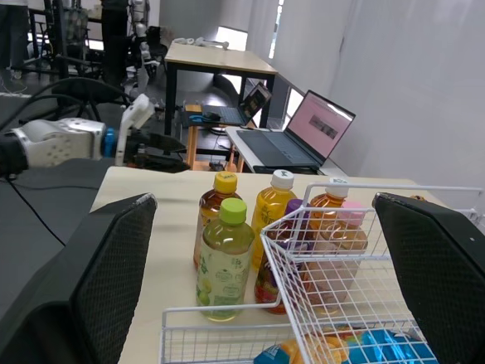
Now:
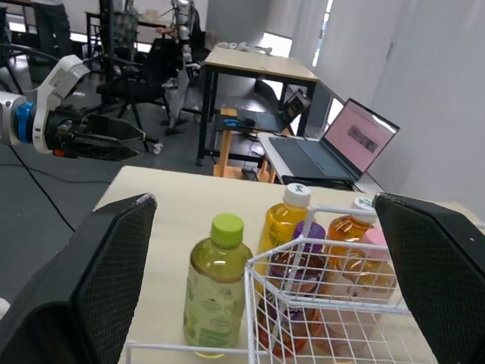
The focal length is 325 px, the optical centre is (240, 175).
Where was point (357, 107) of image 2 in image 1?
[316, 98]
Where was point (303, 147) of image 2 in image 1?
[270, 138]
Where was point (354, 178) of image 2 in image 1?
[318, 164]
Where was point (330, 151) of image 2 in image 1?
[294, 140]
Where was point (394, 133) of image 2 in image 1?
[351, 120]
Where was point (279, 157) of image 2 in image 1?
[249, 149]
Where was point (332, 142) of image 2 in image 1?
[295, 131]
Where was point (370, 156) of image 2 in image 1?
[331, 142]
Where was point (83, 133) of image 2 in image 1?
moved
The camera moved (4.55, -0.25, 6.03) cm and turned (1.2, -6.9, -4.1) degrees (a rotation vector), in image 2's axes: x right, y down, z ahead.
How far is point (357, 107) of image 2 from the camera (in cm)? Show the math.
Same point in image 1: (316, 98)
Lens distortion: small
Without the rotation = (316, 98) rotated by (-1.2, 6.9, 4.1) degrees = (364, 110)
Shift in x = 364 - 357 = 7 px, too small to triangulate
Depth by eye ≈ 125.5 cm
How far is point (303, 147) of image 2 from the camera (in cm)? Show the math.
Same point in image 1: (270, 138)
Lens distortion: small
Without the rotation = (270, 138) rotated by (-1.2, 6.9, 4.1) degrees = (312, 148)
Shift in x = 312 - 303 = 9 px, too small to triangulate
Depth by eye ≈ 128.5 cm
